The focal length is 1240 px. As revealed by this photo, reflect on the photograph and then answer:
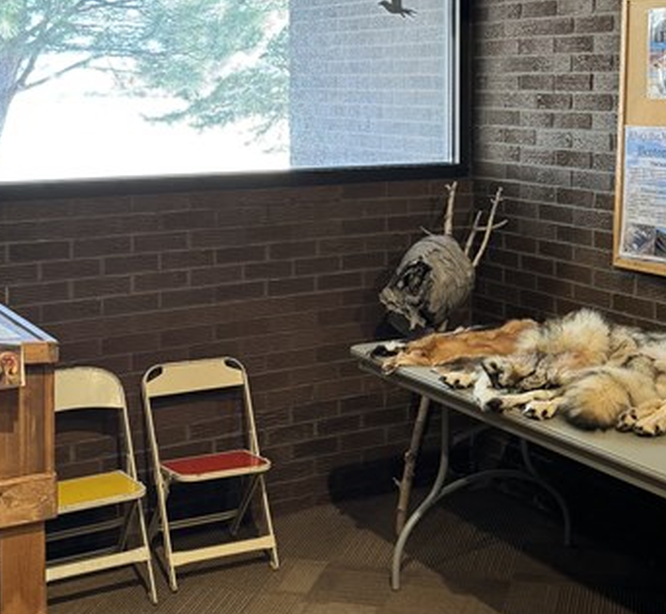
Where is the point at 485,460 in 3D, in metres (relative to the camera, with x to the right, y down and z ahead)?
(0.69, 0.69, 5.56)

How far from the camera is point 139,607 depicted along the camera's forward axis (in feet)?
14.2

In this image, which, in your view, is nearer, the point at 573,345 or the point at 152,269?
the point at 573,345

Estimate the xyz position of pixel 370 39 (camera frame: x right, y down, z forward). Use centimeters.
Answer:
(16, -113, 522)

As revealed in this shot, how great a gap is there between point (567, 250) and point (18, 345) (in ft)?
9.67

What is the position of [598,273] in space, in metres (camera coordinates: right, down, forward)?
(1.04, -0.13, 4.81)

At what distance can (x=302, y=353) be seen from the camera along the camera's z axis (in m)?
5.18

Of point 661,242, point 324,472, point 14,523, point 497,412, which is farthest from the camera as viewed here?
point 324,472

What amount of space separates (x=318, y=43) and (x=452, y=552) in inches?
83.5

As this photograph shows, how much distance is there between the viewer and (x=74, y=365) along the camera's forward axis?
4668mm

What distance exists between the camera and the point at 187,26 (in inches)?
189

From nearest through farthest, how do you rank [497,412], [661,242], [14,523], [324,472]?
[14,523]
[497,412]
[661,242]
[324,472]

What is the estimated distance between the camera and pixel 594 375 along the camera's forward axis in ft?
11.9

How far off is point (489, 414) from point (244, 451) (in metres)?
1.49

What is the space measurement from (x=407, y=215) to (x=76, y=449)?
5.58ft

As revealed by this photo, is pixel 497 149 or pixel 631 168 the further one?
pixel 497 149

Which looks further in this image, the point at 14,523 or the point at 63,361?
the point at 63,361

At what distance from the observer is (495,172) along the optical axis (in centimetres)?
536

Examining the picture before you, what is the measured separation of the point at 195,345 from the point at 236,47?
1192 mm

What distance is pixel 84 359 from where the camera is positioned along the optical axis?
4.68 m

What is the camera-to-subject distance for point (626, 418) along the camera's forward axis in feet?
11.3

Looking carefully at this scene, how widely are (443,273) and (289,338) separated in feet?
2.46

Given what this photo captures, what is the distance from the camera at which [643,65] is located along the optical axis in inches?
175
